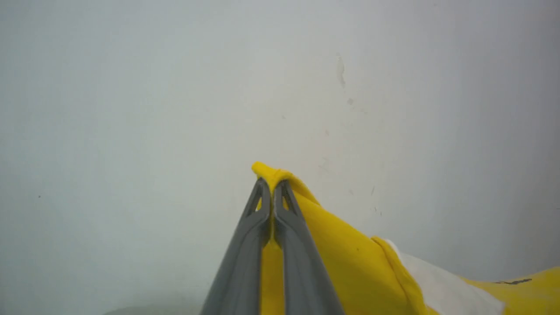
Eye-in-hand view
Input: What depth would a depth sensor at the camera report for the spot at <104, 151>, in inches? Just the number.
Output: 21.4
Input: Tell me how far into the scene the spot at <194, 198> sits, measured from the camera. I need it in inches. Just the number.
Output: 22.7
Input: what depth is the spot at <127, 183> at
I need it in inches. Just the number.
Output: 22.0
Input: how far the spot at <194, 198> from the spot at <171, 98>
I need it in inches. Just the number.
Output: 10.4
Input: How far into the scene is the spot at <108, 194>, counting from the camera, in inches? Just the number.
Output: 21.9
Input: Is the spot at <173, 275> nearer than 50in to the camera or not? Write 1 for yes and 0 for no.
Output: 1
Input: How far away from the viewer does the spot at <291, 46> sit, in inches? Just the number.
Output: 21.8
Input: How far away from the viewer does the spot at <171, 98> sit, in inches? Just the number.
Output: 21.4
